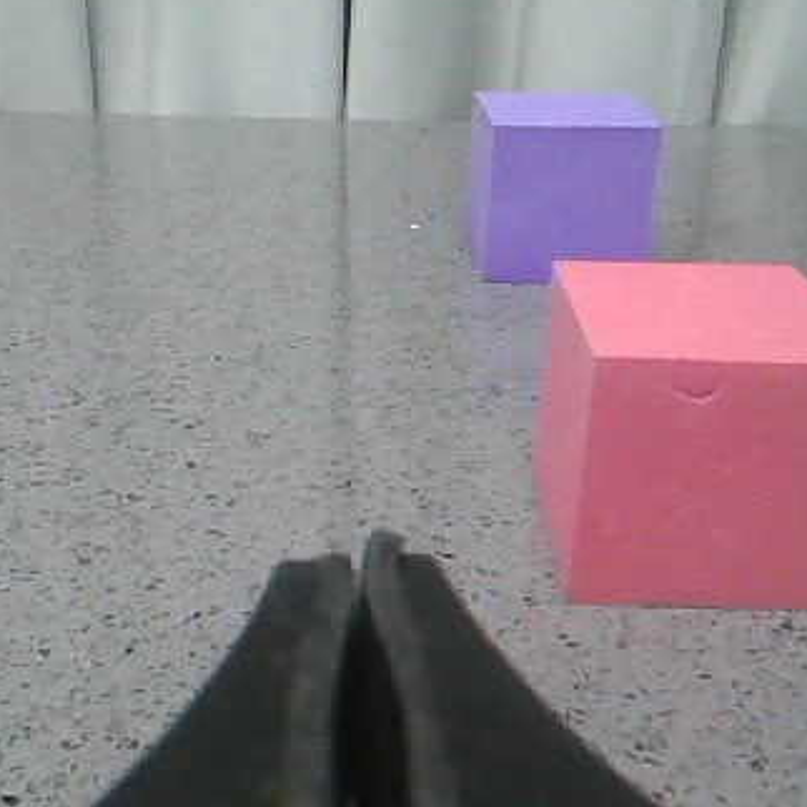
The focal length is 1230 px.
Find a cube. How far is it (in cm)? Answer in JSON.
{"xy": [710, 394], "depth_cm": 25.0}
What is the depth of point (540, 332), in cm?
41.7
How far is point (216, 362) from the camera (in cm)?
38.8
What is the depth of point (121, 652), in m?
0.25
